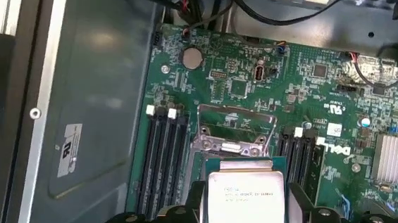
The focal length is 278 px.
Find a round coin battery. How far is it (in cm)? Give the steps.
Position in the image: (191, 58)
Opposite edges: (183, 49), (200, 66)
Size in the image = √((200 − 183)² + (66 − 49)²) = 24 px
True size ≈ 2.1 cm
Distance from the camera = focal length × true size ÷ size in the image = 278 × 2.1 ÷ 24 = 24.3 cm
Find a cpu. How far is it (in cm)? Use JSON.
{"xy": [246, 205], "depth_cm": 13.9}
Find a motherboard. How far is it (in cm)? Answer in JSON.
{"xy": [317, 76], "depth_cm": 26.4}
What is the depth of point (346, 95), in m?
0.26
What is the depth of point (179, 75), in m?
0.27
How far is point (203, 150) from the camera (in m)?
0.26
